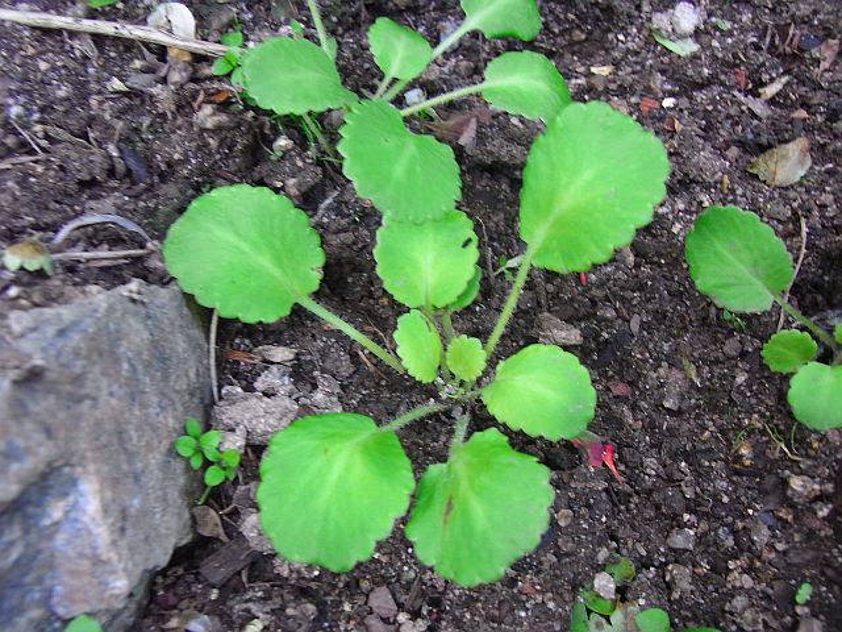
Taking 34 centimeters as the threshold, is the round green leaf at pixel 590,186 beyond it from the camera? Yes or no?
No
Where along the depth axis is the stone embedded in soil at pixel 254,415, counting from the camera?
Around 27.3 centimeters.
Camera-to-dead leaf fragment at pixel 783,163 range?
I'd estimate 31.2 centimeters.
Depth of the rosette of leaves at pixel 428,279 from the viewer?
About 27.7 centimeters.
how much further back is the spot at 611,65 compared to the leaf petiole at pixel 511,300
Estimated 4.3 centimeters.
